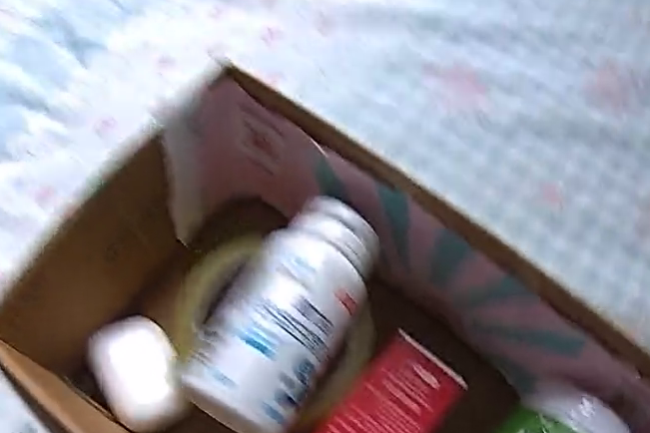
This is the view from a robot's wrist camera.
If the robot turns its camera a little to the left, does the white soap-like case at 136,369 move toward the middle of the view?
yes
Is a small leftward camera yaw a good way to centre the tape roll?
yes
